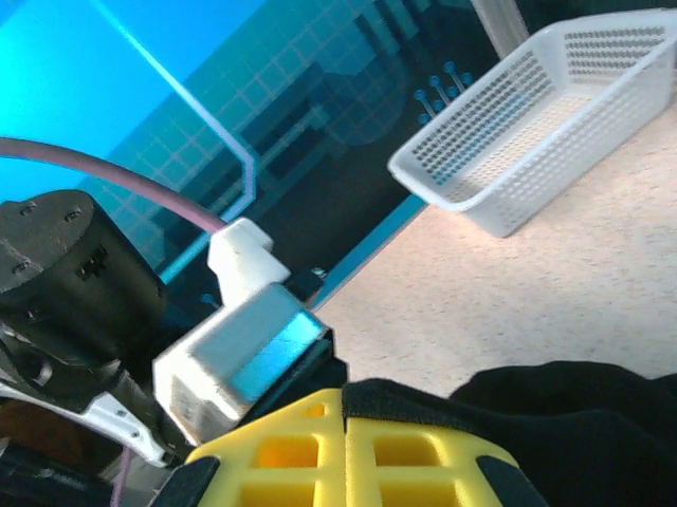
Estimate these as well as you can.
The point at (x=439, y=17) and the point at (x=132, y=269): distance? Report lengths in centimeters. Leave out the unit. 72.7
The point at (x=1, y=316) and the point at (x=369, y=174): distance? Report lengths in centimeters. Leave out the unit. 66.9
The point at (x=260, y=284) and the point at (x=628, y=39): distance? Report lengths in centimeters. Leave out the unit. 64.5
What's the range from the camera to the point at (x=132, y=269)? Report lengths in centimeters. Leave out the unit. 17.5
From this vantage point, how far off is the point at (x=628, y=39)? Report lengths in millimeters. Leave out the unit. 539
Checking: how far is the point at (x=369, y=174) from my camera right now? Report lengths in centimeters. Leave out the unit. 76.9
